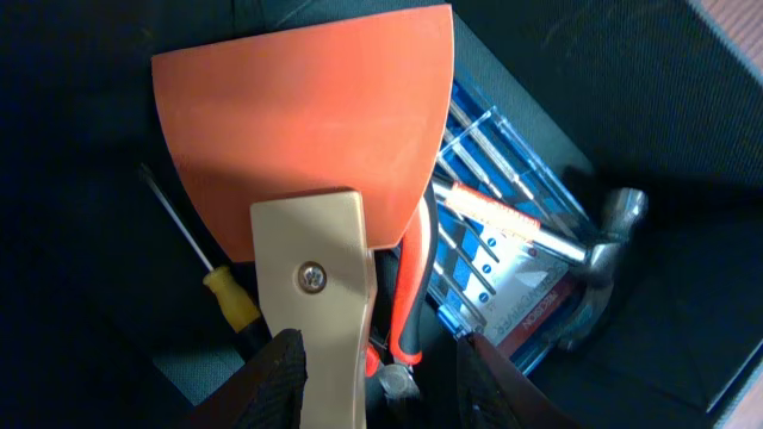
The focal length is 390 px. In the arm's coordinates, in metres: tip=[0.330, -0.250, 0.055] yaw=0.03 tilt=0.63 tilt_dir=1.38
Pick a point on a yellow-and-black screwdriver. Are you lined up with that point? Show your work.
Yellow-and-black screwdriver: at (240, 309)
Spot straight below the gripper: (371, 340)
Gap right in the image: about -0.043 m
Gap up in the image: about 0.006 m
Image right, in the arm's axes = (cos(yaw), sin(yaw)) = (cos(0.03), sin(0.03)) = (1.000, 0.030)
Image up, in the arm's axes = (-sin(yaw), cos(yaw)) = (-0.030, 1.000)
Move = gap right * image right + gap up * image up = -0.043 * (1.000, 0.030) + 0.006 * (-0.030, 1.000) = (-0.043, 0.005) m
Target = tip + move = (0.330, -0.250) + (-0.043, 0.005) = (0.287, -0.245) m
Distance to move = sqrt((-0.043)^2 + 0.005^2) = 0.043 m
Lined up (within 0.02 m)? 0.043 >= 0.02, so no
